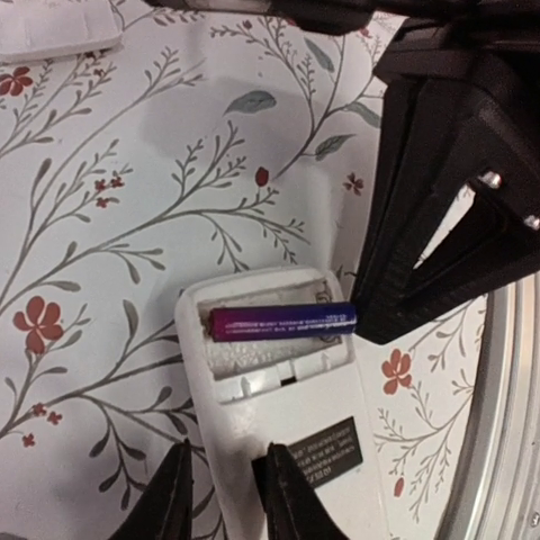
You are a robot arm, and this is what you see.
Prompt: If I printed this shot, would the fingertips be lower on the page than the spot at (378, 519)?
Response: No.

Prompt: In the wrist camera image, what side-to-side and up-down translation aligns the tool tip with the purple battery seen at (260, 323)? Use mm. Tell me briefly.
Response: Shift it 8 mm to the right and 27 mm up.

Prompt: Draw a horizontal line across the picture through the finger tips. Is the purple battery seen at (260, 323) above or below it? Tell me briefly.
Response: In the picture, the purple battery seen at (260, 323) is above the finger tips.

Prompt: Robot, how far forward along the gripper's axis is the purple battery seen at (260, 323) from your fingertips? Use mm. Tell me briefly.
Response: The purple battery seen at (260, 323) is 25 mm ahead.

